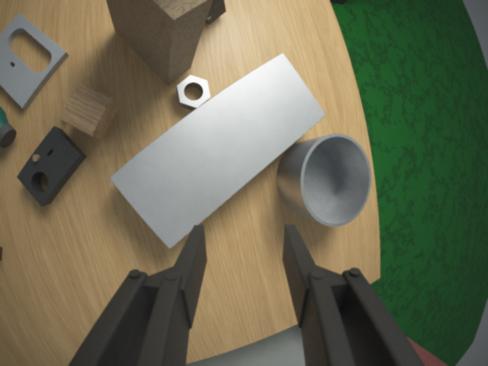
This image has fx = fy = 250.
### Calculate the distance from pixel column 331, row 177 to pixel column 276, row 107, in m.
0.16

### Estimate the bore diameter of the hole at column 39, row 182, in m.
0.03

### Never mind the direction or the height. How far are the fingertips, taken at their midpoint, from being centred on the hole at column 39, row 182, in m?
0.21

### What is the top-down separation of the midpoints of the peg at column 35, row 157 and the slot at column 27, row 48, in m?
0.17

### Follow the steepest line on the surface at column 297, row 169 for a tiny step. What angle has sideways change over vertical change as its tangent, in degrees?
1

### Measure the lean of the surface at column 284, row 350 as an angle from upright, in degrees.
0

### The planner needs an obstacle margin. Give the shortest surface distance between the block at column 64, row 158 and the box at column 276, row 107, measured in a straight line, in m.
0.05

